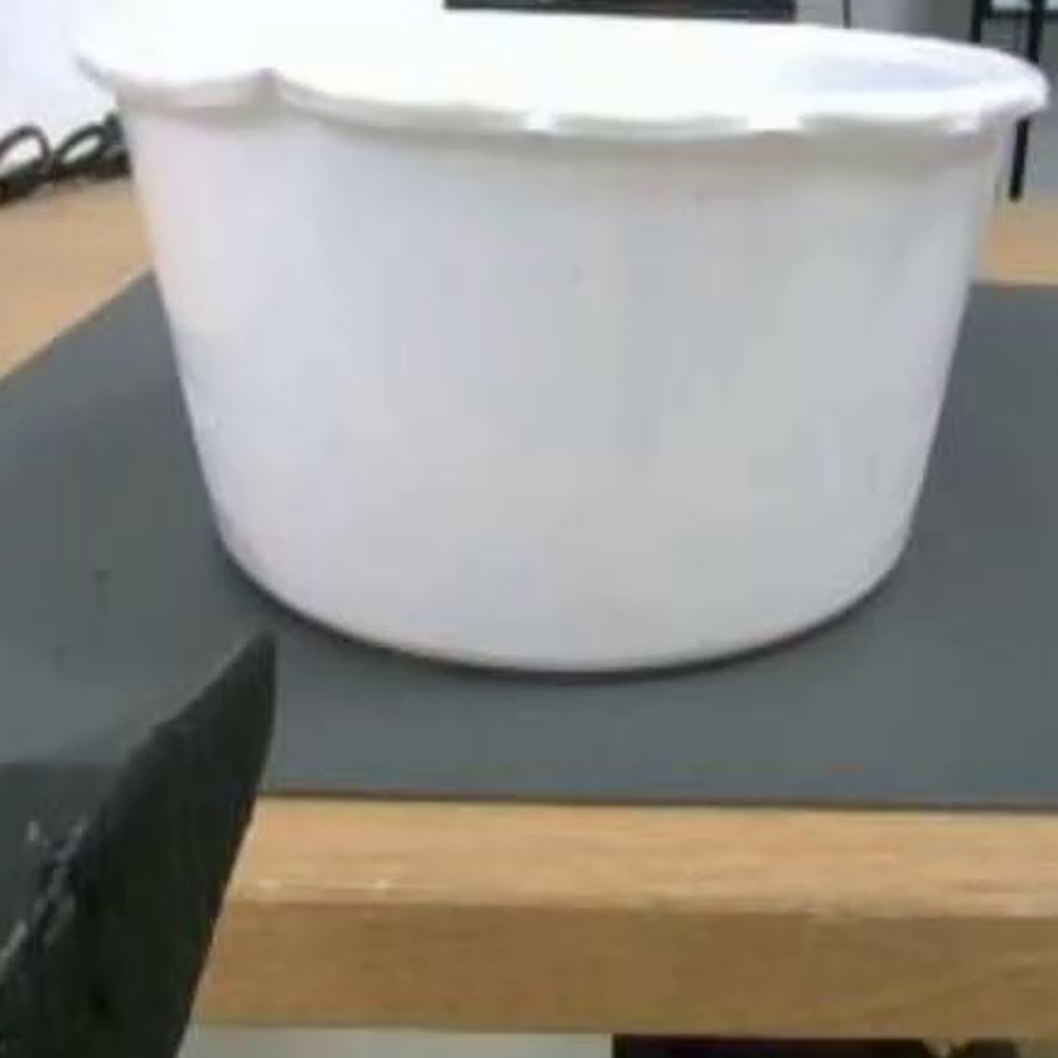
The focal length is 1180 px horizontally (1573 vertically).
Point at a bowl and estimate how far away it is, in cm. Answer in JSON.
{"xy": [561, 344], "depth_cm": 23.1}
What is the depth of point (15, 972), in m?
0.080
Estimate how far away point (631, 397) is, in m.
0.238
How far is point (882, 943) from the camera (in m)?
0.228
